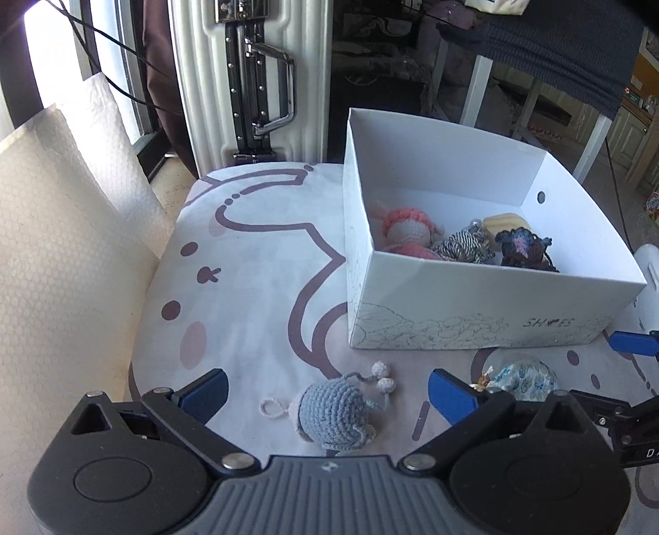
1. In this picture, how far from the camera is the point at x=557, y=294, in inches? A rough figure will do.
Somewhere near 8 inches.
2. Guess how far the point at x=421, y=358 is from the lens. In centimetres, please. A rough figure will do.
About 26 centimetres.
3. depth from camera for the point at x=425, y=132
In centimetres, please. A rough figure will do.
It's about 34 centimetres away.
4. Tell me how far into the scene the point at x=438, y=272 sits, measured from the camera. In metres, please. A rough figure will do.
Close to 0.18 metres.
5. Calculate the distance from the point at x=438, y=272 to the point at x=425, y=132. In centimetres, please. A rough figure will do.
Roughly 27 centimetres.
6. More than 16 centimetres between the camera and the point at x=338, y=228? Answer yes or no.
Yes
